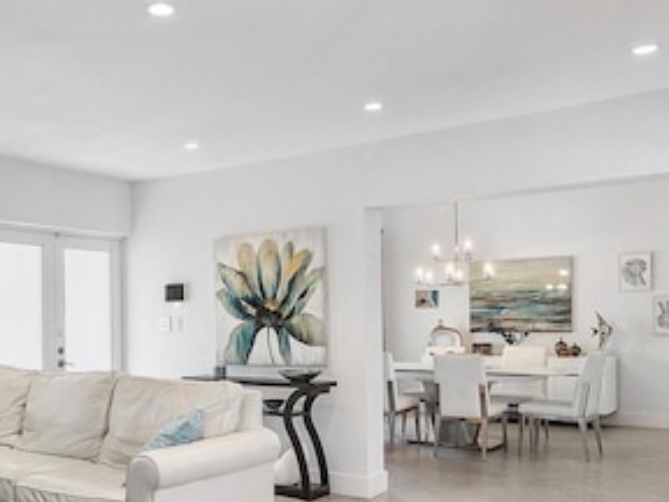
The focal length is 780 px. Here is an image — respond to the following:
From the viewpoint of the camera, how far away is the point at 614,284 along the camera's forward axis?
9.98 metres

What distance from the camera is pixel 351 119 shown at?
5.14 meters

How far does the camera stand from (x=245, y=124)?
5104 millimetres

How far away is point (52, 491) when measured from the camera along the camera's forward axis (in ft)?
11.2

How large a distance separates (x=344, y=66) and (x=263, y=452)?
196cm

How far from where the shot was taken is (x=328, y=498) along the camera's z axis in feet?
18.4

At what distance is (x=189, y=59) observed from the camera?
381 cm

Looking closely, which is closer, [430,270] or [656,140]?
[656,140]

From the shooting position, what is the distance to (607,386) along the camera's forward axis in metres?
9.41

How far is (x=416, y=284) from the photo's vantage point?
35.3 ft

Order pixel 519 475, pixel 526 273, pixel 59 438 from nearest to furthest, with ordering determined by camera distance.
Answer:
pixel 59 438 → pixel 519 475 → pixel 526 273

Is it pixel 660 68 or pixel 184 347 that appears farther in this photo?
pixel 184 347

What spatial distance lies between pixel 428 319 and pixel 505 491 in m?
4.85

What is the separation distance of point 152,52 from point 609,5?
1946 millimetres

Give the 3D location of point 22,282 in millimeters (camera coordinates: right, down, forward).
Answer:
(-2523, 243, 5956)

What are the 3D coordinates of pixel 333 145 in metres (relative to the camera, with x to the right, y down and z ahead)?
(-0.04, -0.76, 5.87)

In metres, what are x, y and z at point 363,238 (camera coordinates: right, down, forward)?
(0.18, -0.08, 5.83)

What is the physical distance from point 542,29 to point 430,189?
6.38ft

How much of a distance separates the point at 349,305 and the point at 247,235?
1062 millimetres

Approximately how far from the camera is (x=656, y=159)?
16.2ft

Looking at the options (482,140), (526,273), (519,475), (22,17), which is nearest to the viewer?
(22,17)

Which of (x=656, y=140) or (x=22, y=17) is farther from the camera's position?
(x=656, y=140)

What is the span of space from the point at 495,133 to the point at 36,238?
3563mm
